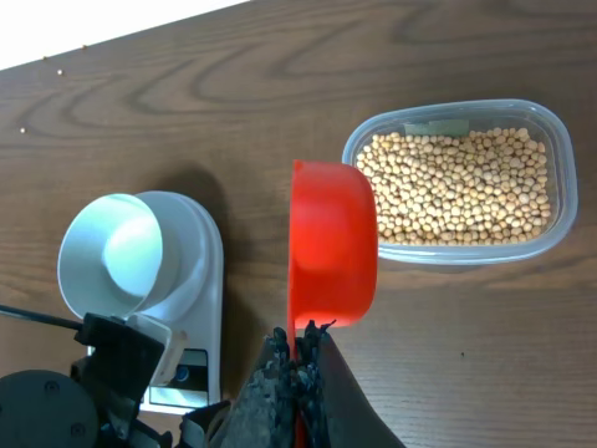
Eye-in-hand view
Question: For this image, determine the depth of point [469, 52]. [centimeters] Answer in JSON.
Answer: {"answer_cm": 38.8}

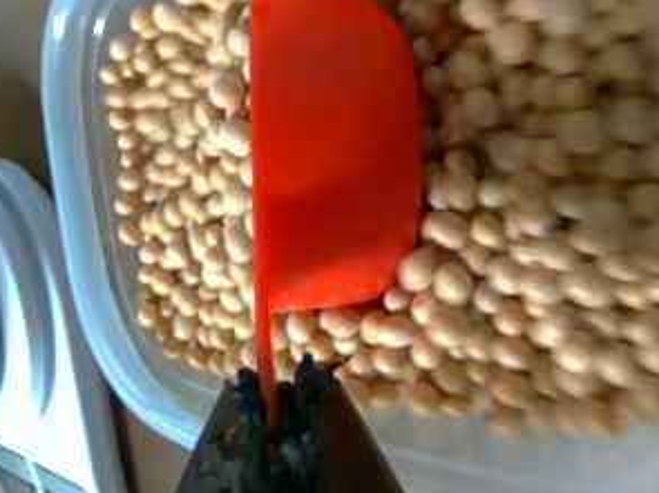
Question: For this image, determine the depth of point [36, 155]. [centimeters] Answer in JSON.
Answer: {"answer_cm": 36.1}

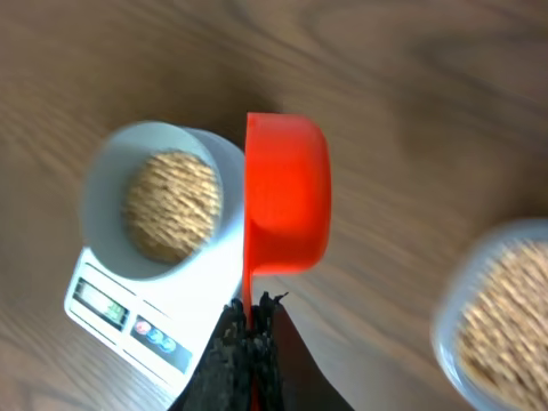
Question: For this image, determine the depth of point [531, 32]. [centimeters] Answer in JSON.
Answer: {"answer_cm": 30.0}

